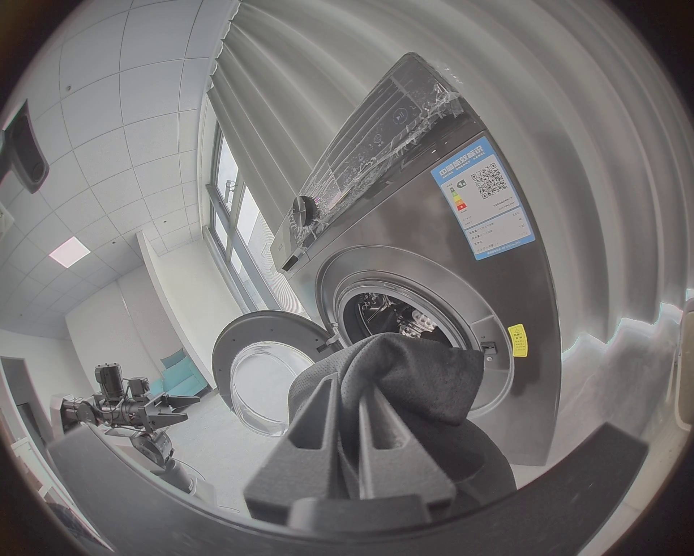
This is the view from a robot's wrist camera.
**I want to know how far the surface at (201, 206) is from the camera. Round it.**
266 centimetres

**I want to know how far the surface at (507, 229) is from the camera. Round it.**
15 centimetres

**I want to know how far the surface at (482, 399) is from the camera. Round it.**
26 centimetres

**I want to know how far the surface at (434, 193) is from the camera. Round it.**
18 centimetres

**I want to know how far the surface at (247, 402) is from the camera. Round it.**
47 centimetres

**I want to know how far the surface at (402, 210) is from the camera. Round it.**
22 centimetres

